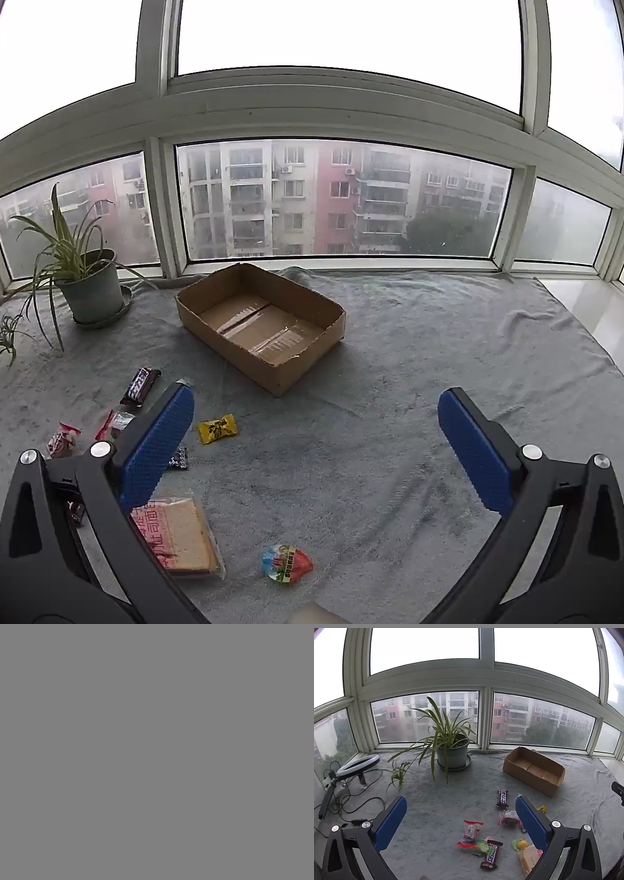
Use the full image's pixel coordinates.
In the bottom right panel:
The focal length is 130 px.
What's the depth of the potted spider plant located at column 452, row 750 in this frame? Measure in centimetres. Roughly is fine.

47 centimetres.

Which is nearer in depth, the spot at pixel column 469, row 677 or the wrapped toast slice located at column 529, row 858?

The wrapped toast slice located at column 529, row 858.

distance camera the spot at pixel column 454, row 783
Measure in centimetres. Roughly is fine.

47 centimetres.

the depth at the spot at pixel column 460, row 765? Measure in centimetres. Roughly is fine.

53 centimetres.

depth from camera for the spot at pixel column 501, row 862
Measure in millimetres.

228 millimetres.

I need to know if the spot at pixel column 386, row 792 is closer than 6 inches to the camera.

No.

